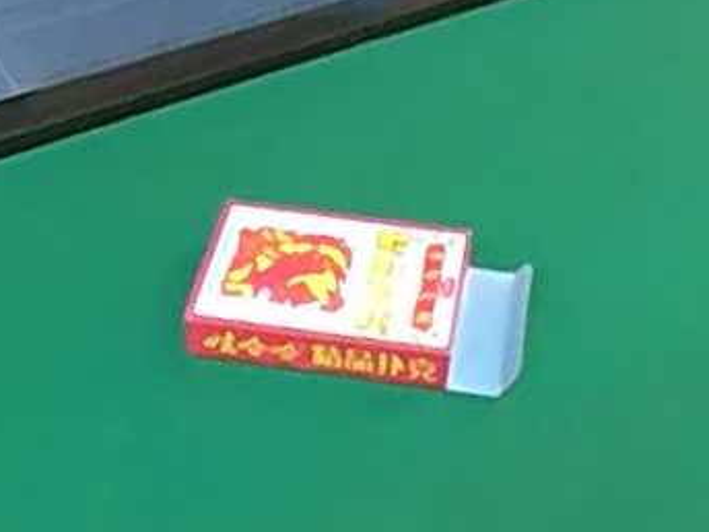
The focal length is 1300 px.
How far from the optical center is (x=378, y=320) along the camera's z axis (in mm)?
445

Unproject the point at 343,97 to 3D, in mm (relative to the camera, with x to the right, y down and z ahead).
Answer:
(-5, -72, 562)

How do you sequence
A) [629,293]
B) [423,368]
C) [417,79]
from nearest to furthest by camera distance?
1. [423,368]
2. [629,293]
3. [417,79]

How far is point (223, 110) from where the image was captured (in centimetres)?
55.6

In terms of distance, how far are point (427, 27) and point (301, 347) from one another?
0.213 meters

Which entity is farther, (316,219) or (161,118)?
(161,118)

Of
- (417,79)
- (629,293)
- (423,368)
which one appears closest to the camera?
(423,368)

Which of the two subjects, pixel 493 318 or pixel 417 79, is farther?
pixel 417 79

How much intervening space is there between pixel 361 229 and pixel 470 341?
59mm

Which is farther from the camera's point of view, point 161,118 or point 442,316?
point 161,118

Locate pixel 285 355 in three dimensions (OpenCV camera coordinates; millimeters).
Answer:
(-23, 30, 445)

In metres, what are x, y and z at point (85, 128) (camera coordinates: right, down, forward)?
(-0.107, -0.055, 0.538)

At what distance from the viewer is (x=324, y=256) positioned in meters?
0.465

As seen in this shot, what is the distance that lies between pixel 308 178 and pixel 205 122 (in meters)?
0.056

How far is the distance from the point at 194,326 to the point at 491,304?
4.08 inches

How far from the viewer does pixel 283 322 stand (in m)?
0.447

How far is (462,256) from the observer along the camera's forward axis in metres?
0.464

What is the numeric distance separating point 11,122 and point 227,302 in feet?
0.465

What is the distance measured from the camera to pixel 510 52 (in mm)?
585

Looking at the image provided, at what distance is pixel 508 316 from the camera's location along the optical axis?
463 millimetres

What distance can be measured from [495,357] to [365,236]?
0.214 ft

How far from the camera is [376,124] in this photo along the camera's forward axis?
547mm

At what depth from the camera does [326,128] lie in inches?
21.58
